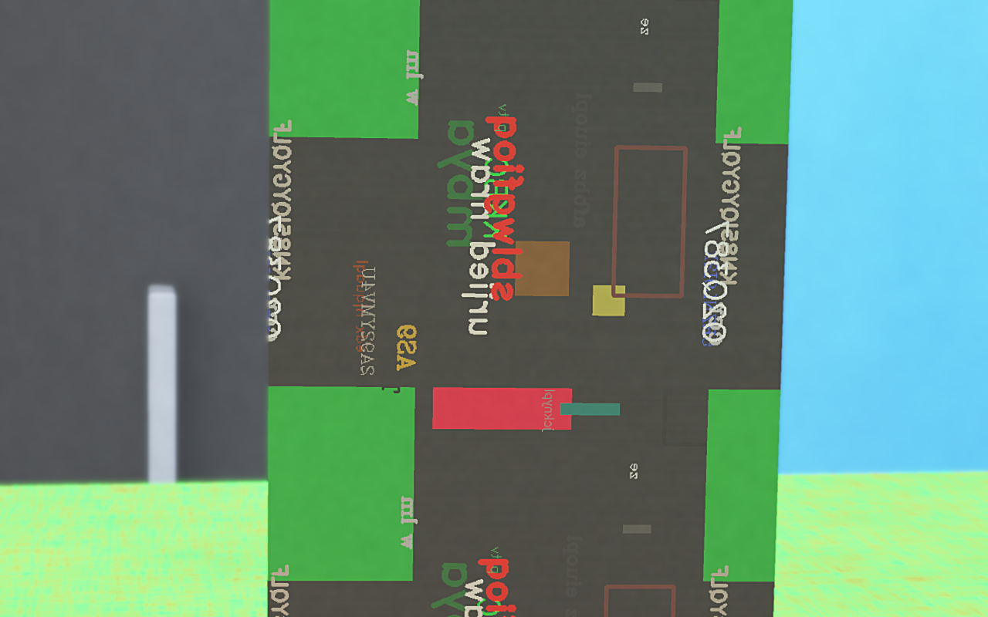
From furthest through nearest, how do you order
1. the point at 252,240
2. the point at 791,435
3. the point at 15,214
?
1. the point at 15,214
2. the point at 252,240
3. the point at 791,435

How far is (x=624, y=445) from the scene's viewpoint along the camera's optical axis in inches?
14.96

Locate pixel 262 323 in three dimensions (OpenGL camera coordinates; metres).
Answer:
(-0.388, -0.025, -3.540)

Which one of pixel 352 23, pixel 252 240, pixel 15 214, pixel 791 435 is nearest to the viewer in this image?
pixel 352 23

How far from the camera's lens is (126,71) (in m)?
3.639

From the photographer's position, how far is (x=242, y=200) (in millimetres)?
3537

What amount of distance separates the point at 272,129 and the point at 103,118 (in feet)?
11.089

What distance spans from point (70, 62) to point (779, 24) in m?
3.442

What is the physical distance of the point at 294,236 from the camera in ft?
1.221

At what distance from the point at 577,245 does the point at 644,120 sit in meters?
0.025

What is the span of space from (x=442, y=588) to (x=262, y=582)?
0.212 metres

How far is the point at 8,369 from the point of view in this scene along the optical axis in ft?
12.596

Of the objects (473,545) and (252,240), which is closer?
(473,545)

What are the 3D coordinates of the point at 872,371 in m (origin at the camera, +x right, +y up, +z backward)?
(0.432, -0.072, -2.412)

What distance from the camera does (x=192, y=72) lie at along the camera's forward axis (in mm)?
3567

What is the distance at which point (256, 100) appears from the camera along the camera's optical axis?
3.505m

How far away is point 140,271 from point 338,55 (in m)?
3.345

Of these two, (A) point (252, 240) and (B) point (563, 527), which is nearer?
(B) point (563, 527)

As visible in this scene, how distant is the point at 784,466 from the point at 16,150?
1.873 metres

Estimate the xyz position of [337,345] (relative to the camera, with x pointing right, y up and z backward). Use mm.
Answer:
(-28, -7, -375)

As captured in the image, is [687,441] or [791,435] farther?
[791,435]

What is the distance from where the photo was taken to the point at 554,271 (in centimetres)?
37.6

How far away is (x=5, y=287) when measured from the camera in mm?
3825
